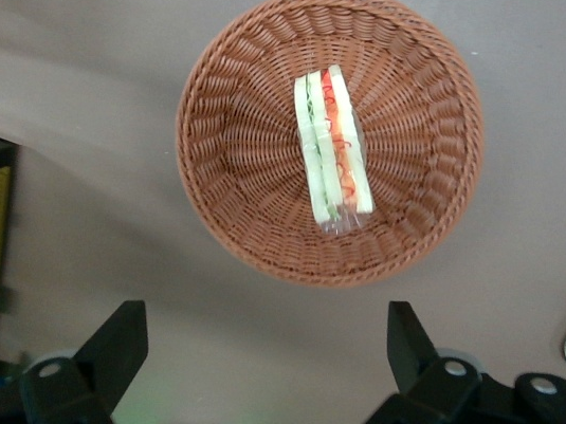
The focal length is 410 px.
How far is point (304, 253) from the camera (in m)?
0.455
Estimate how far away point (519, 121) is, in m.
0.426
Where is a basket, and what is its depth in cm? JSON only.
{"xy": [412, 90], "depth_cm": 41.2}
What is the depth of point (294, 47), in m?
0.409
